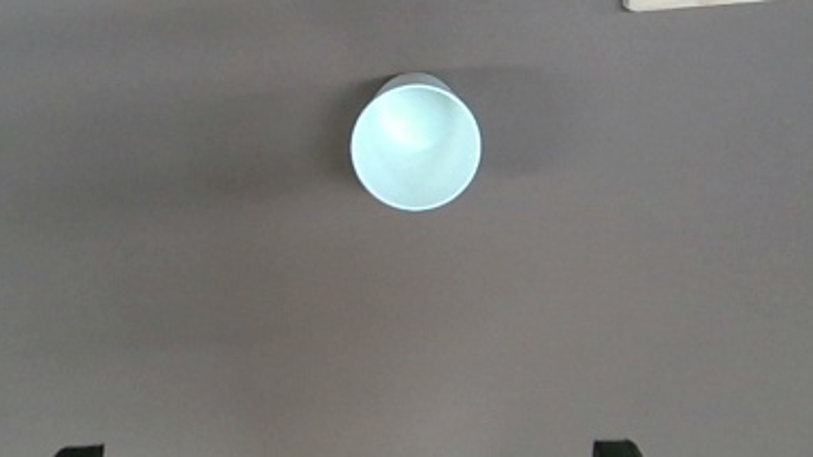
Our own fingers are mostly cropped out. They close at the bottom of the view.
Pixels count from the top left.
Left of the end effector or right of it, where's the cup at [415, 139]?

Relative to the end effector, the cup at [415, 139] falls on the right.

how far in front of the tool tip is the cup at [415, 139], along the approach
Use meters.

Only counting the approach direction, the cup at [415, 139] is forward of the fingertip plane by 0.403 meters.

